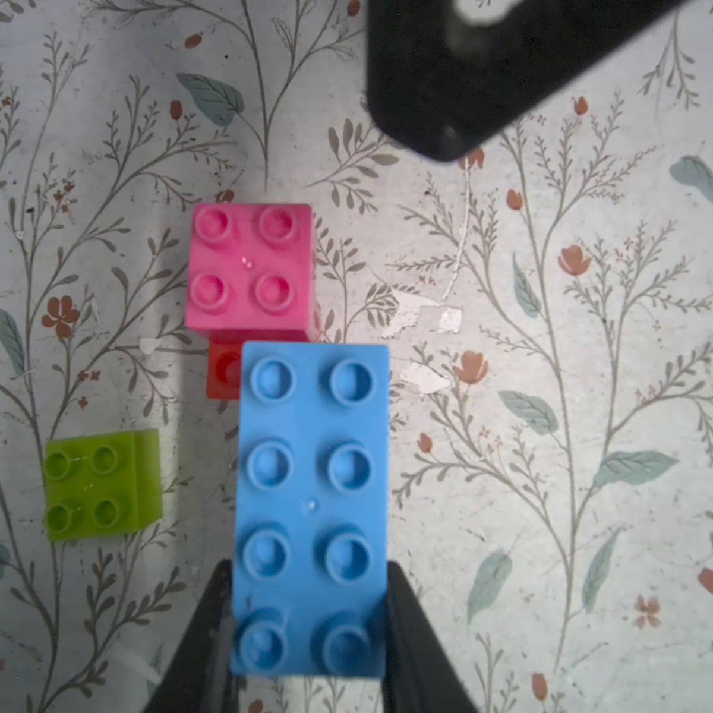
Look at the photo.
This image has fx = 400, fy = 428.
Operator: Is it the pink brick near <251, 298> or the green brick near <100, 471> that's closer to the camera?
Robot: the pink brick
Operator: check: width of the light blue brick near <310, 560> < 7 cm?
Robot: yes
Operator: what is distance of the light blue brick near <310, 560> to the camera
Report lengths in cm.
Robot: 7.9 cm
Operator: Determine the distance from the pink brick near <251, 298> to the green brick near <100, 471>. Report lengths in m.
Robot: 0.080 m
